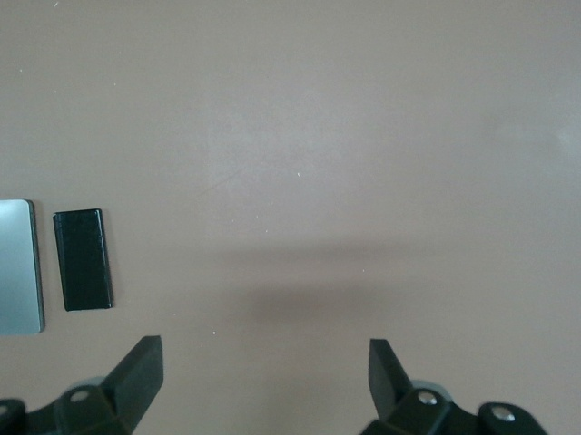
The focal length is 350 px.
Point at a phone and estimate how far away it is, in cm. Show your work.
Position in the image: (79, 230)
Edges: (77, 210), (89, 309)
Span in the image = √((89 - 77)² + (309 - 210)²) = 100 px
True span ≈ 15.6 cm
Depth = focal length × true span / span in the image = 350 × 15.6 / 100 = 54.6 cm
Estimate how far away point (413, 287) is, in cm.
55.5
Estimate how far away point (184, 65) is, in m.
0.52
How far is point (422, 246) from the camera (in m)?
0.55
